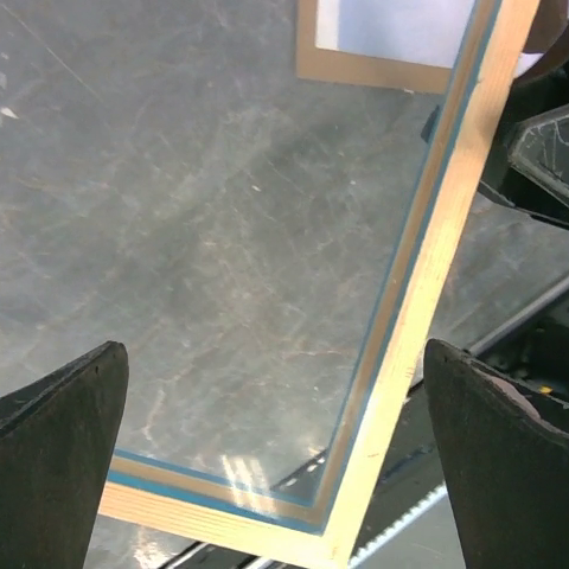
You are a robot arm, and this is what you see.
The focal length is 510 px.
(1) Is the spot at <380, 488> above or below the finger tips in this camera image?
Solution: Below
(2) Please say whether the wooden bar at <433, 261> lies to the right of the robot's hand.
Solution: Yes
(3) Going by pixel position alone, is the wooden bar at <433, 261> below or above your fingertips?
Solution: Above
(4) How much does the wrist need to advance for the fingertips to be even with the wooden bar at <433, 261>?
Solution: 5.8 cm
